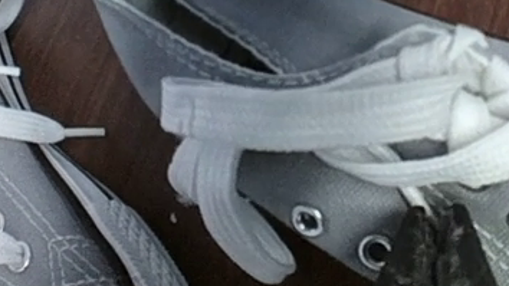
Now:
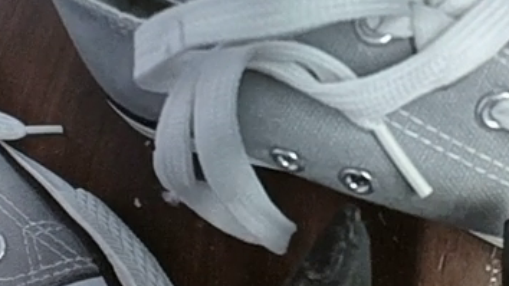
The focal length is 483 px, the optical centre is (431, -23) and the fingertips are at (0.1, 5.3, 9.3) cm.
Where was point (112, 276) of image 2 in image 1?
out of view
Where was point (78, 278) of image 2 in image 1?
out of view
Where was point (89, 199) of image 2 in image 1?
[123, 212]
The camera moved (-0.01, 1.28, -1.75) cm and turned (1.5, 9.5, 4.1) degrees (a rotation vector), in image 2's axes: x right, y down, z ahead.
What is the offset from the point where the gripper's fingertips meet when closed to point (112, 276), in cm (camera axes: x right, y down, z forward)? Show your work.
In image 1: out of view, so can't triangulate
Depth by eye ≈ 9.2 cm
Right of the camera ≈ -8.4 cm
Down from the camera ≈ 7.9 cm
From the fingertips = (right, down, depth) − fingertips = (-8.4, 7.9, 9.2) − (0.1, 5.3, 9.3) = (-8.5, 2.6, -0.1) cm
Is that point where the fingertips would close? no
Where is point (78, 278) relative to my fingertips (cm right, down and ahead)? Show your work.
In image 1: out of view, so can't triangulate
Depth by eye ≈ 8.5 cm
Right of the camera ≈ -9.1 cm
Down from the camera ≈ 7.8 cm
From the fingertips = (right, down, depth) − fingertips = (-9.1, 7.8, 8.5) − (0.1, 5.3, 9.3) = (-9.2, 2.5, -0.8) cm
Is that point where the fingertips would close? no
